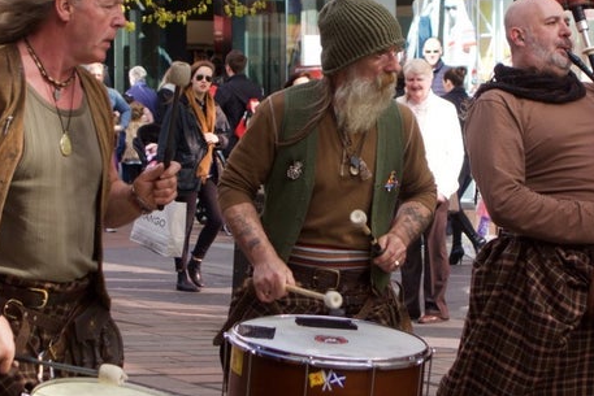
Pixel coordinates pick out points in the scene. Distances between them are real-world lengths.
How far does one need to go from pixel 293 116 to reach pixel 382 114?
284 millimetres

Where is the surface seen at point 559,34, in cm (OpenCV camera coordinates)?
(87, -54, 972)

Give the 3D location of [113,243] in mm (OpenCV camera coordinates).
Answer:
(-1855, 460, 29887)

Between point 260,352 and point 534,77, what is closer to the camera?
point 260,352

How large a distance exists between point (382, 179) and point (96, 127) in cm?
177

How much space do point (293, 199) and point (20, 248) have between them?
2.02 metres

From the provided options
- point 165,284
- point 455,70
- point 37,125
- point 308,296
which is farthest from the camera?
point 455,70

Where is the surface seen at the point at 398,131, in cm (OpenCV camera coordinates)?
(32, -21, 935)

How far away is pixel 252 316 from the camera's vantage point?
9188mm

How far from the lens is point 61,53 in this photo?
24.3 feet

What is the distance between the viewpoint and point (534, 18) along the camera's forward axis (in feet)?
31.8

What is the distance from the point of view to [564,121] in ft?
31.7

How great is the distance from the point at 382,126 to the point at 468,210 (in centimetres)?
2378

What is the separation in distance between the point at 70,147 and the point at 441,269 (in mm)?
13043

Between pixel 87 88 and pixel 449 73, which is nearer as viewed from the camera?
pixel 87 88

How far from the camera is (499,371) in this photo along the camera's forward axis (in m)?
9.63

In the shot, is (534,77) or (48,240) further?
(534,77)

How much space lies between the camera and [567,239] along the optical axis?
9.37 meters

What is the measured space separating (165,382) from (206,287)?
859 centimetres

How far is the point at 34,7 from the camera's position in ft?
24.1

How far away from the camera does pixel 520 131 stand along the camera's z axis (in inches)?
379

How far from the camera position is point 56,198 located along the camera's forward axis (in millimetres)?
7307

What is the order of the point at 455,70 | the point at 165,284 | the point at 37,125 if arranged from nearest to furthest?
the point at 37,125, the point at 165,284, the point at 455,70
